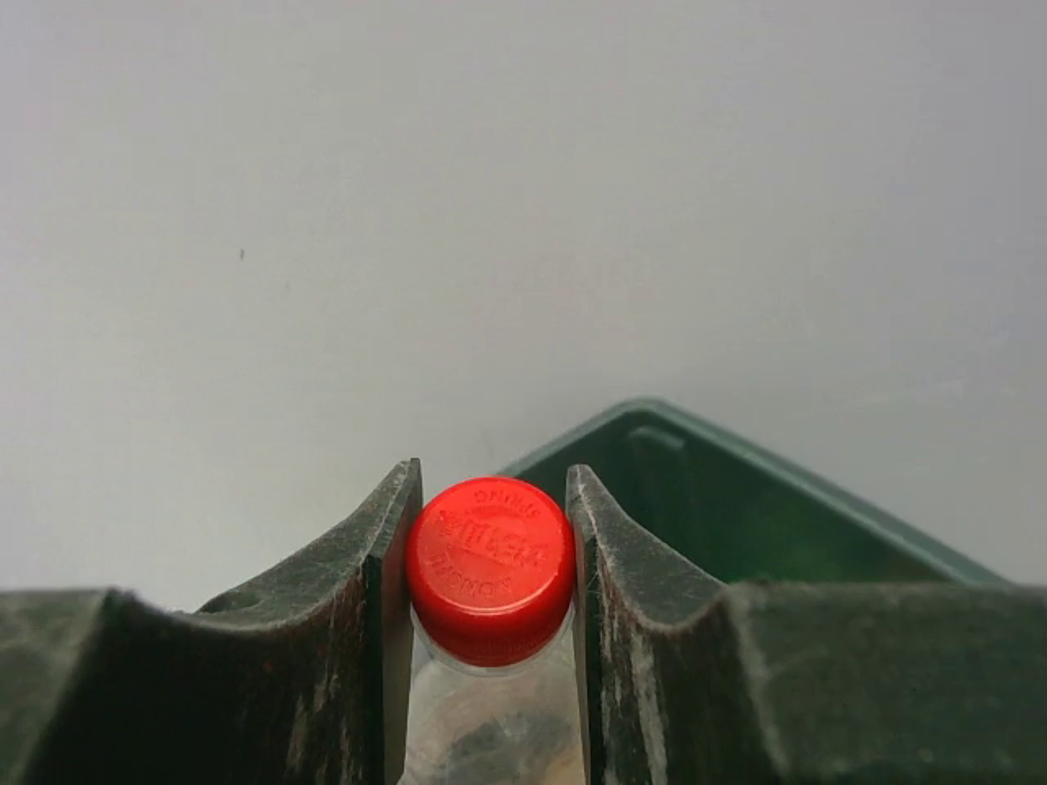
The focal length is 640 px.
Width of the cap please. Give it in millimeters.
28
